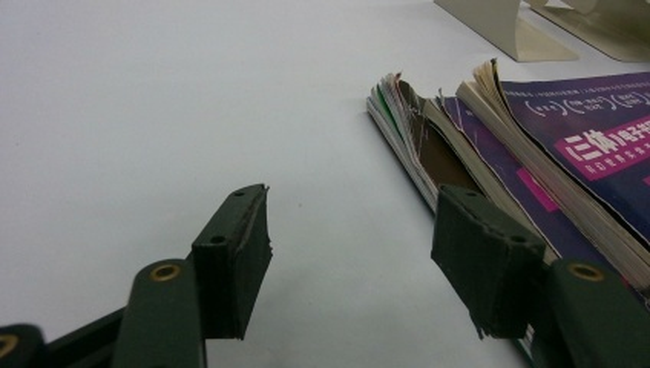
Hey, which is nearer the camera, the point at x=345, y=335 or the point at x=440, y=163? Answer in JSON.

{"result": "point at x=345, y=335"}

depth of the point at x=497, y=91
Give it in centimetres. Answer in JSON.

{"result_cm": 17.8}

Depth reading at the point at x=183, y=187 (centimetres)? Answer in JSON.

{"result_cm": 14.6}

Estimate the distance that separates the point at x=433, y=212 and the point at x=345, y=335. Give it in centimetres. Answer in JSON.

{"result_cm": 7.3}

